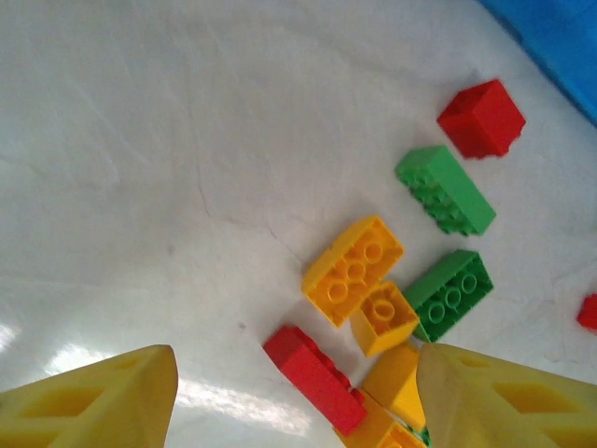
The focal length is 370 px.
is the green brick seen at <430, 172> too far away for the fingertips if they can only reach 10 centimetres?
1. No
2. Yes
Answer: 2.
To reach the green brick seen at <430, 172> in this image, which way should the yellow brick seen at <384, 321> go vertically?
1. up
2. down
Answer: 1.
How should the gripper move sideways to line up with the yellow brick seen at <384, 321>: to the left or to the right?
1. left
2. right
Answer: 2.
